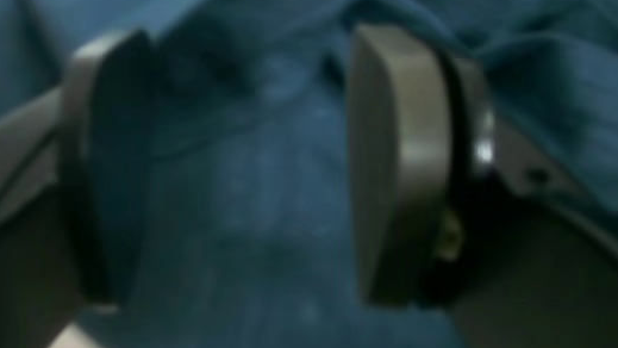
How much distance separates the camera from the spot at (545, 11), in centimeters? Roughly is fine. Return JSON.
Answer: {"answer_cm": 18}
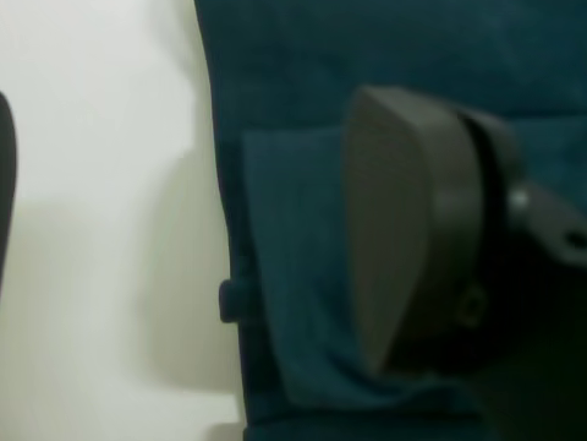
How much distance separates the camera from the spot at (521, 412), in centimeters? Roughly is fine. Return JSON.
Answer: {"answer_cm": 9}
